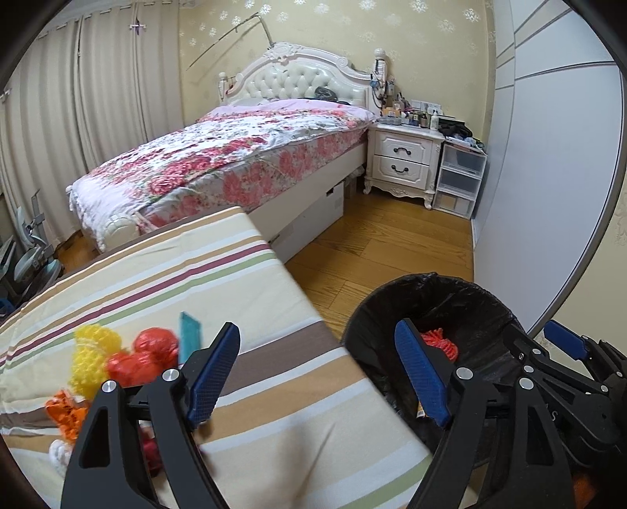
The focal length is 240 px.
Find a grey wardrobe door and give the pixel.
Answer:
[548, 176]

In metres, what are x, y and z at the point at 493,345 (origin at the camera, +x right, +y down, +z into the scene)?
(0.266, 0.125, 0.273)

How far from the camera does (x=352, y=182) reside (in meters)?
1.636

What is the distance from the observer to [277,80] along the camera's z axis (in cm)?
180.6

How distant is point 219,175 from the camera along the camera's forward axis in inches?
24.55

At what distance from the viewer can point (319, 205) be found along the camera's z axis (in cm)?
126.8

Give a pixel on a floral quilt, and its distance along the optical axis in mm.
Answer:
[242,156], 694 mm

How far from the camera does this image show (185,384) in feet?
0.220

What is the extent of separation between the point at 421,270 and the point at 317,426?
3.764 feet

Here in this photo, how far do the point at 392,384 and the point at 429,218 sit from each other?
1517 mm

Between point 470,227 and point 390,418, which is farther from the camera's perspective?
point 470,227

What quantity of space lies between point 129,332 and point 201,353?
0.583 feet

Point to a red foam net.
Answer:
(440, 340)

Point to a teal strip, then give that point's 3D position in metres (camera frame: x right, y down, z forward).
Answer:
(189, 336), at (-0.102, 0.059, 0.167)

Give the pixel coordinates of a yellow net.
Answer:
(91, 356)

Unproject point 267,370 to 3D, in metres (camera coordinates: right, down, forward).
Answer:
(-0.037, 0.080, 0.163)

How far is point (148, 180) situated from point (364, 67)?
1.929 meters

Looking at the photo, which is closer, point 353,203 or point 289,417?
point 289,417

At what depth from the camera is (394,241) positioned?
52.79 inches

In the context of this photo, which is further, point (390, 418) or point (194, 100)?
point (194, 100)

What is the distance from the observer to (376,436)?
0.122m

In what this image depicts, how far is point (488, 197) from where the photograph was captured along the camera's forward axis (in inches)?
44.76

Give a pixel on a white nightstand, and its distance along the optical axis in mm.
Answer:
(404,159), 1485 mm
